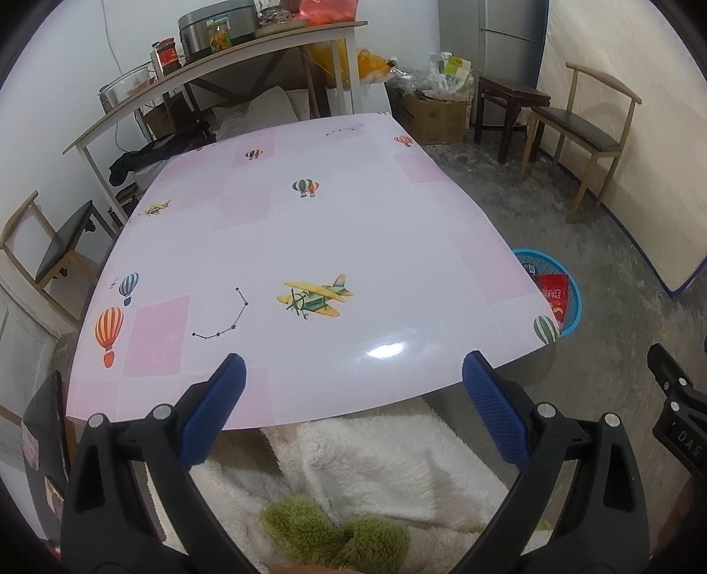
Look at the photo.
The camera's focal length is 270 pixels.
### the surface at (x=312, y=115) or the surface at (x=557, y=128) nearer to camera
The surface at (x=557, y=128)

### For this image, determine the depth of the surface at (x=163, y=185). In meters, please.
0.482 m

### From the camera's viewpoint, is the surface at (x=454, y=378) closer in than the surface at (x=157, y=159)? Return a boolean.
True

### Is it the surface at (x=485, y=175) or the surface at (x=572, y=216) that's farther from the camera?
The surface at (x=485, y=175)

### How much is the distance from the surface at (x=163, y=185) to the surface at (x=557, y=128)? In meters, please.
1.381 m

